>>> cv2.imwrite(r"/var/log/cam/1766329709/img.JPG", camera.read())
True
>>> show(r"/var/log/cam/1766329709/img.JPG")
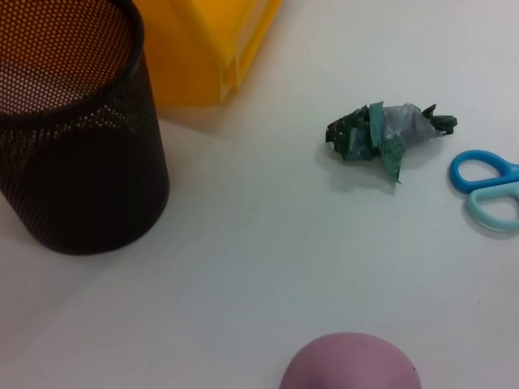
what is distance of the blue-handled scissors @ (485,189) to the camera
10.9 inches.
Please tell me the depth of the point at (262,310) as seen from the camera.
9.3 inches.
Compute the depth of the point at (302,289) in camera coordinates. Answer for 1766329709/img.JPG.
9.6 inches.
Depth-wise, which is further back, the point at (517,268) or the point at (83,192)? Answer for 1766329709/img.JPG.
The point at (517,268).
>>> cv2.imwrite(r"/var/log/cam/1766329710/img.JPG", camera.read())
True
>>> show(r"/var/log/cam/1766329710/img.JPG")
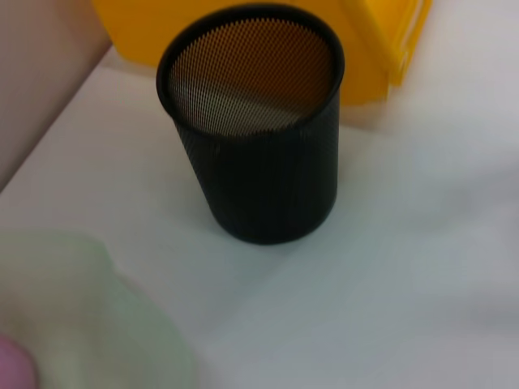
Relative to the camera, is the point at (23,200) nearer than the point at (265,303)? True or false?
False.
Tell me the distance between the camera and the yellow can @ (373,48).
10.2 inches.
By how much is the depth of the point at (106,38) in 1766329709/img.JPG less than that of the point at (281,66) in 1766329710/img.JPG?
1.3 inches.
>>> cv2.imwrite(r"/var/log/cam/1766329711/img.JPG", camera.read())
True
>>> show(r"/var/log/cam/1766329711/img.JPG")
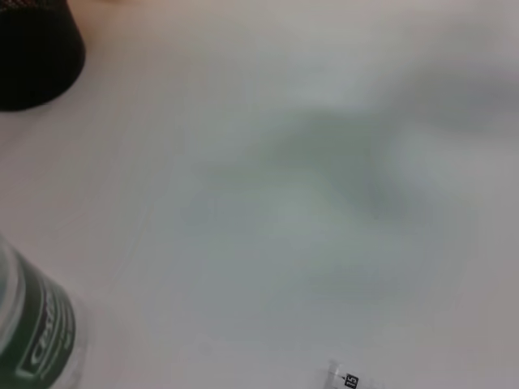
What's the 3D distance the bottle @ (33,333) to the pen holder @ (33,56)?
6.4 inches.
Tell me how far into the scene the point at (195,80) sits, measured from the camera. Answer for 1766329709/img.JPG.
10.6 inches.
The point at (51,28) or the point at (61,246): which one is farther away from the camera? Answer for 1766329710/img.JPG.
The point at (51,28).
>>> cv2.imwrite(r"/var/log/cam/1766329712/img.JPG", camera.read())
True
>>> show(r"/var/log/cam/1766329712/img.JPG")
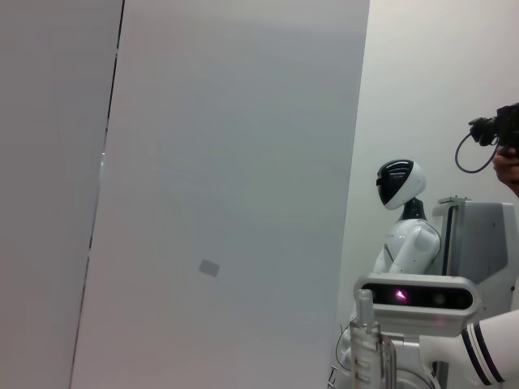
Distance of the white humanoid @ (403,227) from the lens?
77.2 inches.
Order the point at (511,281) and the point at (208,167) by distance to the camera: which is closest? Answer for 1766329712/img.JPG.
The point at (208,167).
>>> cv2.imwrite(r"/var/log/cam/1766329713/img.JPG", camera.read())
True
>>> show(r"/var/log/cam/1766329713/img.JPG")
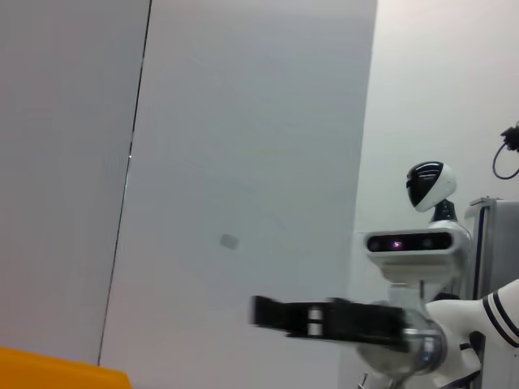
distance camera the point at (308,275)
31.5 inches.
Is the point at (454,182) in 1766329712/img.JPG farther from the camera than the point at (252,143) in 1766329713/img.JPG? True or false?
True.
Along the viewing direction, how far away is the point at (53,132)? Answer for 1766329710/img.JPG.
13.8 inches.
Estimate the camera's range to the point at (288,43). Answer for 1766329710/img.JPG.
9.6 inches.
